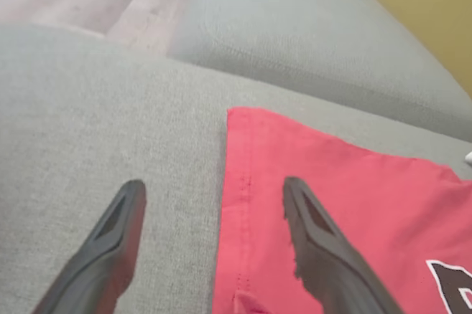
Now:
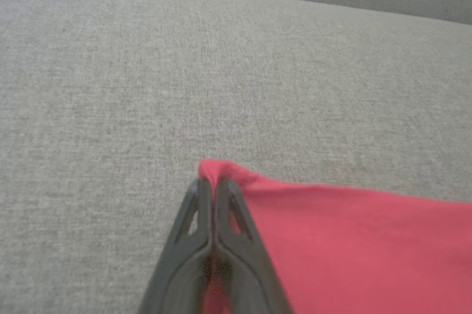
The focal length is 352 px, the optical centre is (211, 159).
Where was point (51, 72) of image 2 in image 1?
[146, 93]
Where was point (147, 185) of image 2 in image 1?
[189, 143]
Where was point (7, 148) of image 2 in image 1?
[127, 118]
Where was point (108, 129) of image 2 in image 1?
[173, 120]
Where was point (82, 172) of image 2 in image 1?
[161, 133]
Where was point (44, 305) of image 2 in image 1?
[144, 170]
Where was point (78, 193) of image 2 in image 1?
[158, 139]
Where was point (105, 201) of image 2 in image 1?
[170, 144]
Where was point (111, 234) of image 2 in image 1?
[172, 155]
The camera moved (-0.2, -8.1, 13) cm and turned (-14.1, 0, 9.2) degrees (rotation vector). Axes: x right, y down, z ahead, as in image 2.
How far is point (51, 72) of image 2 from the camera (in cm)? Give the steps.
In image 1: (146, 93)
Lens distortion: small
Without the rotation = (146, 93) rotated by (14.1, 0, -9.2) degrees = (123, 10)
Parallax in x = 123 - 51 = 72 px
Pixels from centre = 123 - 211 = -88 px
Depth = (focal length * move right - pixels from centre * move ahead) / parallax = (352 * (-0.2) - (-88) * 13) / 72 = (-70.4 - (-1144)) / 72 = 1073.6 / 72 = 14.9 cm
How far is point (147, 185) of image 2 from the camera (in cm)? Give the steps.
In image 1: (189, 143)
Lens distortion: small
Without the rotation = (189, 143) rotated by (14.1, 0, -9.2) degrees = (179, 58)
Parallax in y = 58 - 185 = -127 px
Pixels from centre = 58 - 159 = -101 px
Depth = (focal length * move down - pixels from centre * move ahead) / parallax = (352 * (-8.1) - (-101) * 13) / (-127) = (-2851.2 - (-1313)) / (-127) = -1538.2 / (-127) = 12.1 cm
